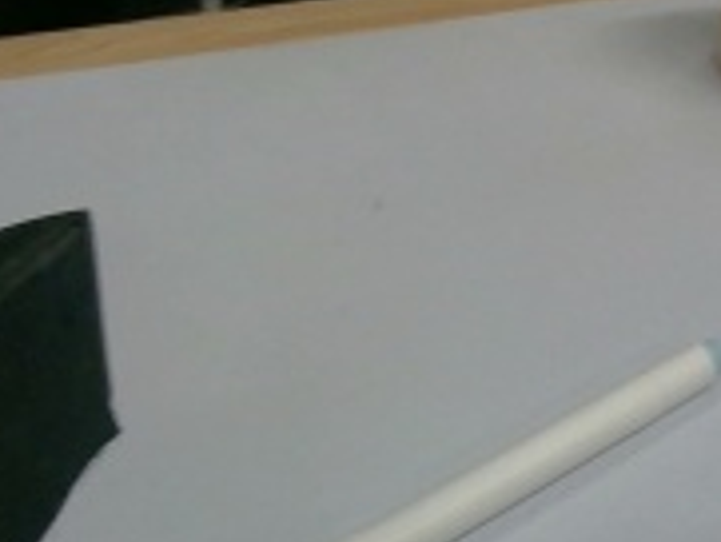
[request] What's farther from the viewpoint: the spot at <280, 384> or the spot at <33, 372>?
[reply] The spot at <280, 384>
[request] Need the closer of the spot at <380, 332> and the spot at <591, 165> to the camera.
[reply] The spot at <380, 332>
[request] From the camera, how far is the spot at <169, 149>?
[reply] 0.349 m
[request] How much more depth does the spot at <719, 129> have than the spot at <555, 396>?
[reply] 0.117 m
